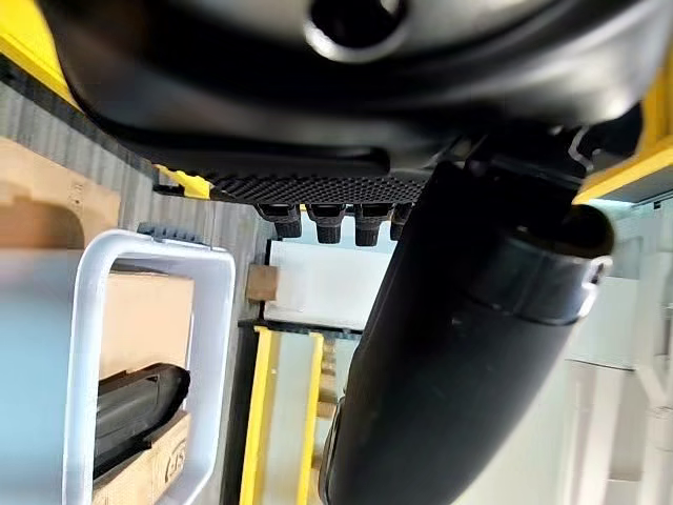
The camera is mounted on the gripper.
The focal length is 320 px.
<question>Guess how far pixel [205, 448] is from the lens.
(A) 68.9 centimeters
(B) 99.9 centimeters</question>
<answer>A</answer>
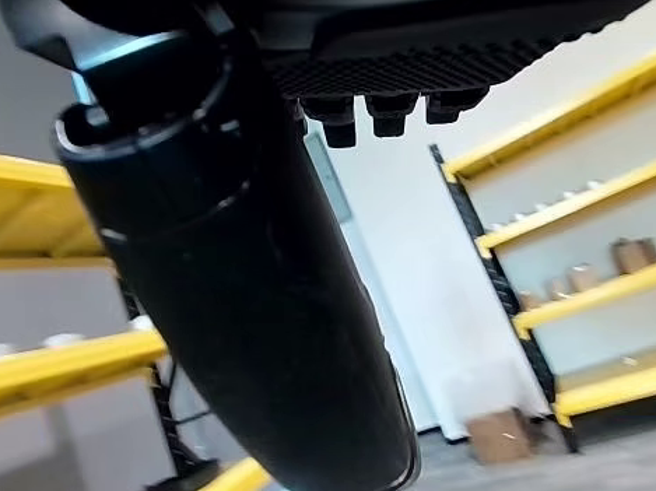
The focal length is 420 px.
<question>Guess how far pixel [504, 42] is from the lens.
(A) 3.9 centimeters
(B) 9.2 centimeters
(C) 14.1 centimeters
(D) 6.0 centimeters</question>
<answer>D</answer>
